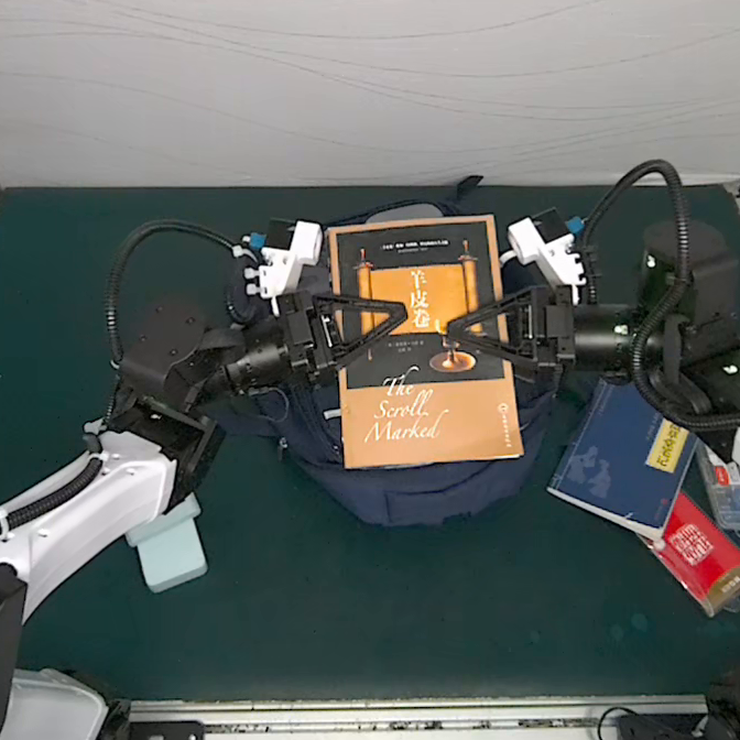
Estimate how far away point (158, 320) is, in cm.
60.7
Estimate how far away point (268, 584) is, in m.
0.864
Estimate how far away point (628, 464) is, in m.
0.936
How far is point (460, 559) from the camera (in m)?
0.894
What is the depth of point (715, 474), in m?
0.934
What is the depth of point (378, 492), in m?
0.874
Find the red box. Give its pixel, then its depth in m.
(708, 562), 0.880 m
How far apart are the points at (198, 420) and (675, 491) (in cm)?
56.4
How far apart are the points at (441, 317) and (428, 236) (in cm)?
7.3
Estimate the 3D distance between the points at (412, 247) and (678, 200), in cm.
22.1
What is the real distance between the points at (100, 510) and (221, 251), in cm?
26.3
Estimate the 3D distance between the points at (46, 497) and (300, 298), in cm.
24.5
